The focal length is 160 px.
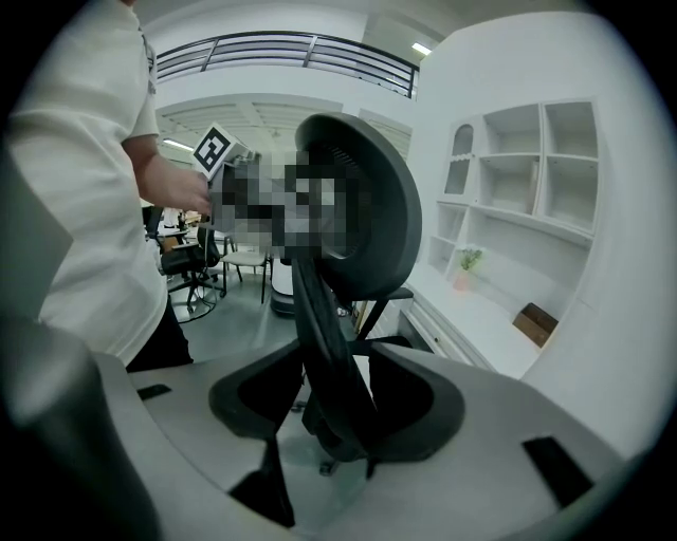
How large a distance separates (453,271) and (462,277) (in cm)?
8.4

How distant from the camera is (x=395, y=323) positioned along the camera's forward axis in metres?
0.884

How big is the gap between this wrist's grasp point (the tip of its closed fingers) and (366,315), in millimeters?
1229

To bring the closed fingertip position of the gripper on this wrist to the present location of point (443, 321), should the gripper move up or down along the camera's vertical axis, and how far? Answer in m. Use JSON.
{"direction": "down", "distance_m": 0.169}

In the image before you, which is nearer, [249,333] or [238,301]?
[249,333]

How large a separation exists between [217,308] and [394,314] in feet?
5.275

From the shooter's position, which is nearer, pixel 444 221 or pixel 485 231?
pixel 485 231

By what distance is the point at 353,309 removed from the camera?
1.501 meters

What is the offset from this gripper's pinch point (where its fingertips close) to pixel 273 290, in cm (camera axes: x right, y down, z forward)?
(-62.1, 17.6, 134.8)

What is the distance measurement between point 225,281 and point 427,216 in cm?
214.9

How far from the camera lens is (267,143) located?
2491mm

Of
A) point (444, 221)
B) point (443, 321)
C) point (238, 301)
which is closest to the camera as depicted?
point (443, 321)

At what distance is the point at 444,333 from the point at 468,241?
2.125 feet

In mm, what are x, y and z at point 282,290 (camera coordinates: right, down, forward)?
(-510, 217, 1399)

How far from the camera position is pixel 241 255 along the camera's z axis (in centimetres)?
157.1

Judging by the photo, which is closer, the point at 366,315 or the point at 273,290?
the point at 366,315

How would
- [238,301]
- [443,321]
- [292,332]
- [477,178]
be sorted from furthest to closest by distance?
[238,301] > [292,332] > [477,178] > [443,321]

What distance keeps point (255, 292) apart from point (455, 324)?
1853mm

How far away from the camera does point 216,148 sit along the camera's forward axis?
15.9 centimetres

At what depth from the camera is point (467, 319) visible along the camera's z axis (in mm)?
542

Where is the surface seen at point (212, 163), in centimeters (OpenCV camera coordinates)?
(-17.8, -14.5, 16.4)

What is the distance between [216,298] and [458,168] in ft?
7.957

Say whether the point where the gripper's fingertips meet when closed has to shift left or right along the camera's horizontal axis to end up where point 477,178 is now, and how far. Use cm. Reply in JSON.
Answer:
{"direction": "right", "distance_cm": 84.5}

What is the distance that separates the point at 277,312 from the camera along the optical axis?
1484 millimetres

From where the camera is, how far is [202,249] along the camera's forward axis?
4.066 feet

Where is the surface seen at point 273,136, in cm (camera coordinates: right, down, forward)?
(-126.4, -250.5, 244.4)

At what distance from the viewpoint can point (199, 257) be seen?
118.2cm
